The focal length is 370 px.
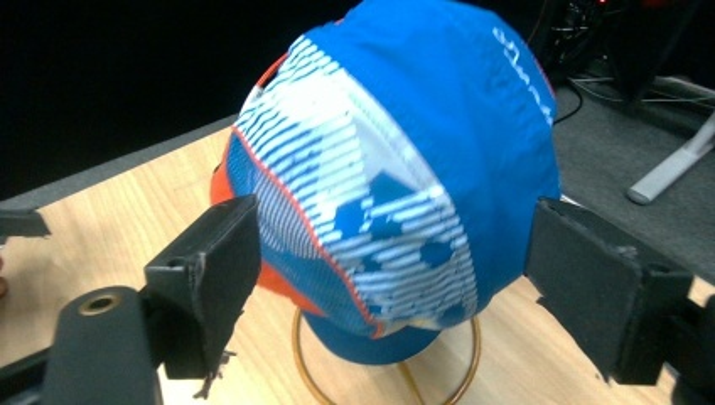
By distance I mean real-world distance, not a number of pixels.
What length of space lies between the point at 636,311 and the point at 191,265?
7.9 cm

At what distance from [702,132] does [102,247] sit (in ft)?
5.683

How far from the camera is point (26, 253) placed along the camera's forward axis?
391mm

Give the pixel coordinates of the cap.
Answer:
[395, 169]

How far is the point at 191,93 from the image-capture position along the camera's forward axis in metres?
1.055

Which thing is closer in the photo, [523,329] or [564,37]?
[523,329]

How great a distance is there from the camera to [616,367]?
69 mm

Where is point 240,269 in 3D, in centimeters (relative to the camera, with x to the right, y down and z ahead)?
(-2.8, 1.6, 8.7)

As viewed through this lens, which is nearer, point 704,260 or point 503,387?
point 503,387

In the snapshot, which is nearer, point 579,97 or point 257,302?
point 257,302

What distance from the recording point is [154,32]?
89.5cm

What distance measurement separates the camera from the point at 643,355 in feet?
0.219

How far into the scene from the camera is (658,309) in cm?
6.3

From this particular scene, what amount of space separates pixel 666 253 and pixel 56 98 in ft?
5.504

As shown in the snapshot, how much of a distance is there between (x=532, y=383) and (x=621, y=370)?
10.01 inches

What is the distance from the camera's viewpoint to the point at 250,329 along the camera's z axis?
32.2 cm

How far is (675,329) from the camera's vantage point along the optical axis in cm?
6.3

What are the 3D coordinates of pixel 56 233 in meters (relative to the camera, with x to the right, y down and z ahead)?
(-0.338, 0.036, 0.409)
